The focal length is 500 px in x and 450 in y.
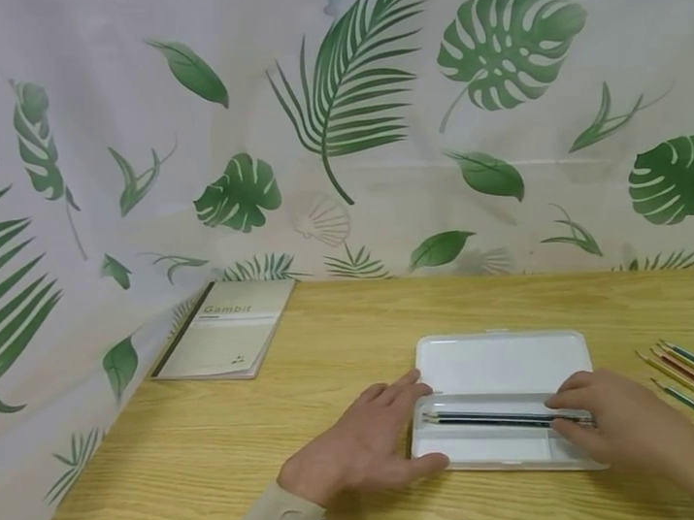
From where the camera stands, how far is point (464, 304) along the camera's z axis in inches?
27.87

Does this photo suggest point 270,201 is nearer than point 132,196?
No

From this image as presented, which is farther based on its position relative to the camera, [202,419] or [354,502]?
[202,419]

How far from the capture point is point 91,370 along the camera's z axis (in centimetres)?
59.4

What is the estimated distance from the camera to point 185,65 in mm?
542

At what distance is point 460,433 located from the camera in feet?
1.72

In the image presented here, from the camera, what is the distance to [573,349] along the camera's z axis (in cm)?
55.1

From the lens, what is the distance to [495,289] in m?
0.71

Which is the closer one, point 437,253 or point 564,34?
point 564,34

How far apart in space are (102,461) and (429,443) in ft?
1.25

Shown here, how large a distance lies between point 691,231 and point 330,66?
520mm

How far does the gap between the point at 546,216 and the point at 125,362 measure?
579 mm

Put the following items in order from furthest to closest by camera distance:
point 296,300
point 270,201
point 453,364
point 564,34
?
point 296,300 > point 270,201 > point 453,364 > point 564,34

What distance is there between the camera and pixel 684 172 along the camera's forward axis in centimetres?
56.1

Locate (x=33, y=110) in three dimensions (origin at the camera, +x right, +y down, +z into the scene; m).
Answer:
(-0.304, -0.163, 0.533)

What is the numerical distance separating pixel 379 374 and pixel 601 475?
27.4cm

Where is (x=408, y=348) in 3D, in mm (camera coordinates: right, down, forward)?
(82, 129, 657)

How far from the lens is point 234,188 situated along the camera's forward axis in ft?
2.31

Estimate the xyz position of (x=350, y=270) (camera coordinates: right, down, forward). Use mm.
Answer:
(7, 17, 780)

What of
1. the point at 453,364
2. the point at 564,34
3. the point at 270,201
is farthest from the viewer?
the point at 270,201

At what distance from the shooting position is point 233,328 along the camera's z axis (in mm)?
748

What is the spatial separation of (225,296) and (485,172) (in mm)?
460

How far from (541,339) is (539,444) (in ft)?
0.44
